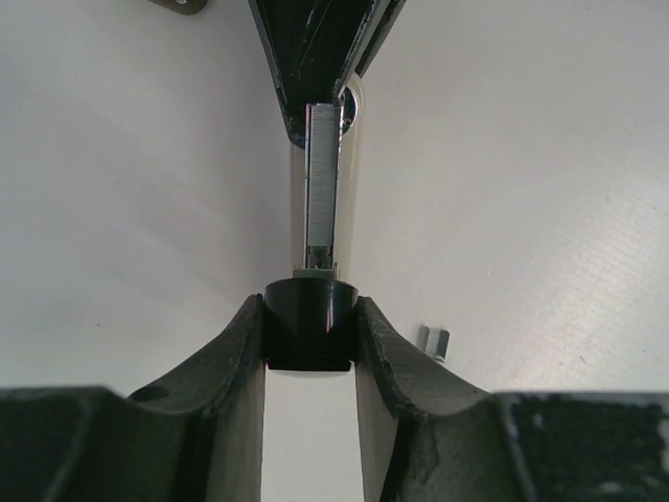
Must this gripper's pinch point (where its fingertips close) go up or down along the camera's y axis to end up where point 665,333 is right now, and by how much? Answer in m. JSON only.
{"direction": "down", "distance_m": 0.031}

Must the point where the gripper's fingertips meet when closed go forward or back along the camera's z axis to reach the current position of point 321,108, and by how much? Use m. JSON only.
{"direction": "forward", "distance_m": 0.047}

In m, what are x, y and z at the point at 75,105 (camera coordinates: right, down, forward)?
(-0.167, -0.094, 0.284)

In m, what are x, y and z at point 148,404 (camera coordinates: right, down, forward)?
(-0.028, 0.023, 0.067)

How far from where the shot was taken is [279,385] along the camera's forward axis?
0.925ft

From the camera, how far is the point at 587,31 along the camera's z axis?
0.273 metres

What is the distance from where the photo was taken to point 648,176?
0.895ft

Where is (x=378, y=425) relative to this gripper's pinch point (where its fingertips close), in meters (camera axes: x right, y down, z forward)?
(0.016, 0.014, -0.064)

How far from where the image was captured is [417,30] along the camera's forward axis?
0.276 m

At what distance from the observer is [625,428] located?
33 mm

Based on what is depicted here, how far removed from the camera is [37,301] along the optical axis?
286mm

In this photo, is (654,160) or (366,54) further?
(654,160)

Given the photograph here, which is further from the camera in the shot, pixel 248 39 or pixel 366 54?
pixel 248 39

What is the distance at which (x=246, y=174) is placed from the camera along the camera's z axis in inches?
11.04

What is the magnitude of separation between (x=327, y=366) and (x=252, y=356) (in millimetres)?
36

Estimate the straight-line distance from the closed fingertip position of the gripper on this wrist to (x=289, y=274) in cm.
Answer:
13.3

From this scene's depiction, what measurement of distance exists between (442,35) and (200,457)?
11.14 inches

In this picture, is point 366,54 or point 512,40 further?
point 512,40

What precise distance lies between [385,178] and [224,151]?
102mm

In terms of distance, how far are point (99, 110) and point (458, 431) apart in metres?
0.308

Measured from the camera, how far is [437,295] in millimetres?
278

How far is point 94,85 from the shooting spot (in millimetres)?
283

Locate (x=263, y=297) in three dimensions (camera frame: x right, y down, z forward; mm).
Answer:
(-22, 14, 138)

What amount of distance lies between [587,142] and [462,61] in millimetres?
90

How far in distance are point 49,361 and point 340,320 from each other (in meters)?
0.252
